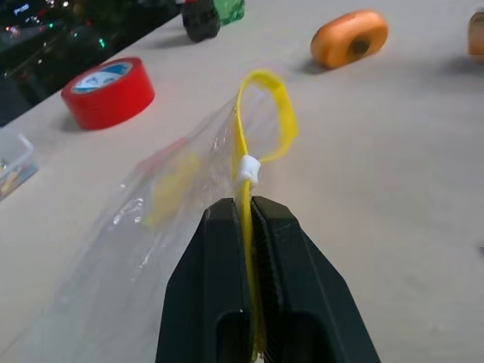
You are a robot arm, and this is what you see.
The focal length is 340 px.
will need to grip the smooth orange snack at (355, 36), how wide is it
4 cm
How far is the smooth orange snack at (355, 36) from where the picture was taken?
32 cm
